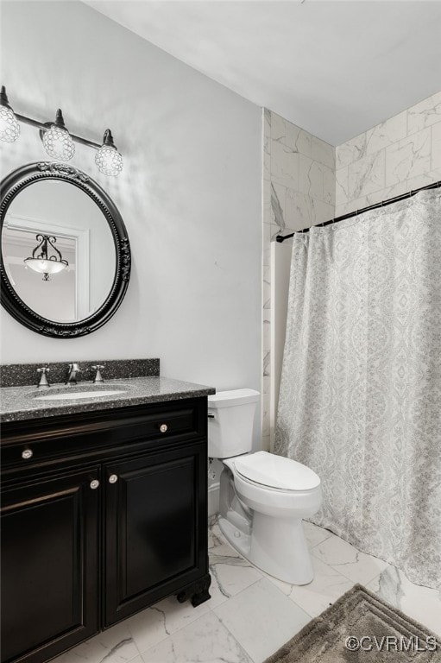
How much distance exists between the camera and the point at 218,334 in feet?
6.89

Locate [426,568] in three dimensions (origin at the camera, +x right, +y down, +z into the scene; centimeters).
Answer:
(97, 112, 158)

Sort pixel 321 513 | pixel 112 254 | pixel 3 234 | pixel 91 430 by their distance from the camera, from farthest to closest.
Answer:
1. pixel 321 513
2. pixel 112 254
3. pixel 3 234
4. pixel 91 430

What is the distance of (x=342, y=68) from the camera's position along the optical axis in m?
2.00

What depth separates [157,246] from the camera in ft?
6.05

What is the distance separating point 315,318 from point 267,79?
4.97 feet

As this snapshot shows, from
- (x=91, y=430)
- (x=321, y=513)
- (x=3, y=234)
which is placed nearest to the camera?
(x=91, y=430)

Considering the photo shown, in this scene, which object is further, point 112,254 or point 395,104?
point 395,104

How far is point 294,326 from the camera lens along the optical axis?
227cm

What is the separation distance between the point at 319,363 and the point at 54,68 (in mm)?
2060

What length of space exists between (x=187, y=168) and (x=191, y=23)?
669 mm

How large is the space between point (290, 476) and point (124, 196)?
1626 mm

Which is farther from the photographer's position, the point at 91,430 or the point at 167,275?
the point at 167,275

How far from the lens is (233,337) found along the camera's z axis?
2.17 metres

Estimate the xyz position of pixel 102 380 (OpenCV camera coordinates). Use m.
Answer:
(-0.55, 0.23, 1.56)

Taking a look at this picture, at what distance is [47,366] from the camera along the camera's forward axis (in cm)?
146

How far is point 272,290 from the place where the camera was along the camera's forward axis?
2.37m

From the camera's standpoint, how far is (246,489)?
5.35 feet

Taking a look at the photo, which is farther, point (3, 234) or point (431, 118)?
point (431, 118)

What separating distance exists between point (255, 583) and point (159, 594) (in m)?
0.51

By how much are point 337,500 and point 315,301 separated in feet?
3.93

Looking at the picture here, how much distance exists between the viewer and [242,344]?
7.28 ft

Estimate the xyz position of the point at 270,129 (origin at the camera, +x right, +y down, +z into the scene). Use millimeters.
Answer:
(352, -1419, 2357)
